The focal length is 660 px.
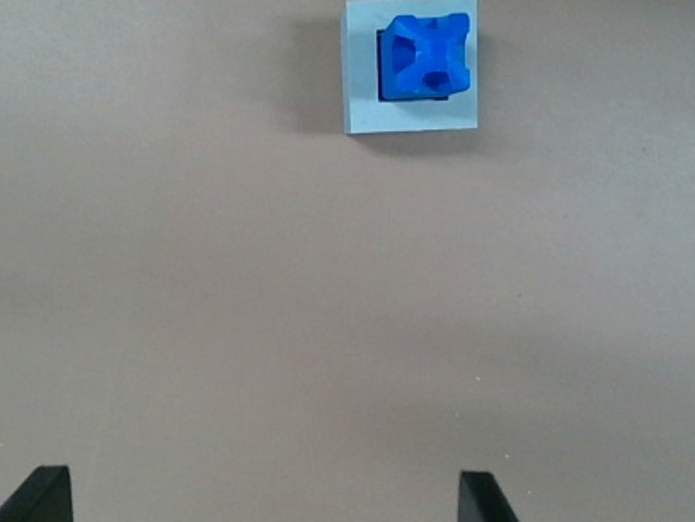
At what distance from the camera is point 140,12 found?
1.664ft

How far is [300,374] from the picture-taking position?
57.1 centimetres

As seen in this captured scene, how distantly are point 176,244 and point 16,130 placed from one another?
0.518 ft

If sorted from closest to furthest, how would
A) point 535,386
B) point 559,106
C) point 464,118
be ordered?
point 464,118, point 559,106, point 535,386

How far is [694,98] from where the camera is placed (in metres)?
0.557

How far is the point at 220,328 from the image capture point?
0.558m

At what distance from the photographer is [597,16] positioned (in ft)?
1.764

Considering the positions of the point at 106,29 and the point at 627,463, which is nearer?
the point at 106,29

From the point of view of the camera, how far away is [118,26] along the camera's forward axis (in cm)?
50.8

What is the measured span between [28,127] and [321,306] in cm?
28.2

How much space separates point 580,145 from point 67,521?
1.679 feet

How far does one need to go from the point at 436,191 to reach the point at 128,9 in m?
0.289

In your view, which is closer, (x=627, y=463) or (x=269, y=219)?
(x=269, y=219)

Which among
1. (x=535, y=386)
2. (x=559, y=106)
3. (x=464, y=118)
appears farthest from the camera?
(x=535, y=386)

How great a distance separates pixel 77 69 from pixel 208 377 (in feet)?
0.910

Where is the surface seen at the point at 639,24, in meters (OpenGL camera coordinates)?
(0.239, 0.194, -0.542)

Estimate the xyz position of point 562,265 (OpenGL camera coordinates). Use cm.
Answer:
(18.5, -0.3, -57.3)

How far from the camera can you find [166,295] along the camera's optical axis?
1.803 ft

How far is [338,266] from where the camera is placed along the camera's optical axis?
0.557m

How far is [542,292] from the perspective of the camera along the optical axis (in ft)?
1.889

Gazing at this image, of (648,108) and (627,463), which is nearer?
(648,108)

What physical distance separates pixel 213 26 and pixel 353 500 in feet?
1.396

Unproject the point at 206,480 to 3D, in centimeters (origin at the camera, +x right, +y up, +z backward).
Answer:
(-12.5, -19.4, -58.2)
